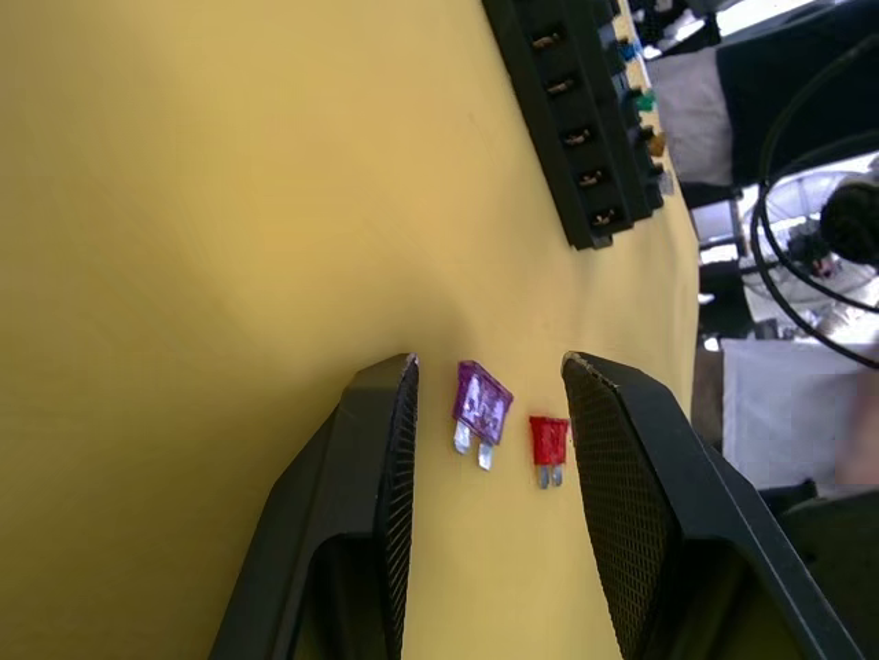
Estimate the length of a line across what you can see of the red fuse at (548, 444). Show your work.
Actual span ≈ 1.7 cm
Endpoints: (548, 418), (548, 484)
Span in pixels = 484 - 418 = 66 px
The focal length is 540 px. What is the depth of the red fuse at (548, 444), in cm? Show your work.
Distance from the camera = focal length * actual span / span in pixels = 540 * 1.7 / 66 = 13.9 cm
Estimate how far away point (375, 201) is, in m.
0.105
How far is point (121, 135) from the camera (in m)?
0.065
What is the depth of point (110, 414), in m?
0.059
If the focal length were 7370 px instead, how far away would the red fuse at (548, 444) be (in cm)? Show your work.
Distance from the camera = focal length * actual span / span in pixels = 7370 * 1.7 / 66 = 189.8 cm
